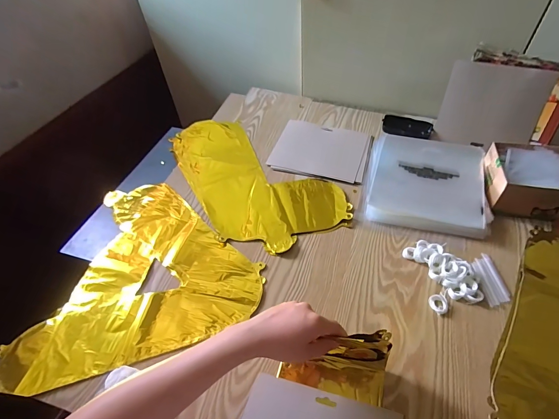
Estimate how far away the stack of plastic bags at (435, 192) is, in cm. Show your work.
Opposite edges: (365, 195), (492, 216)
Real size ~ 25.1 cm
Apparent size = sqrt((492 - 365)**2 + (216 - 195)**2) = 129 px
Focal length ~ 320 px
Distance from the camera = focal length * real size / apparent size = 320 * 25.1 / 129 = 62.3 cm
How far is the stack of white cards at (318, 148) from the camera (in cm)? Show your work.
Opposite edges: (274, 146), (366, 163)
Real size ~ 20.6 cm
Apparent size = sqrt((366 - 274)**2 + (163 - 146)**2) = 94 px
Distance from the camera = focal length * real size / apparent size = 320 * 20.6 / 94 = 70.1 cm
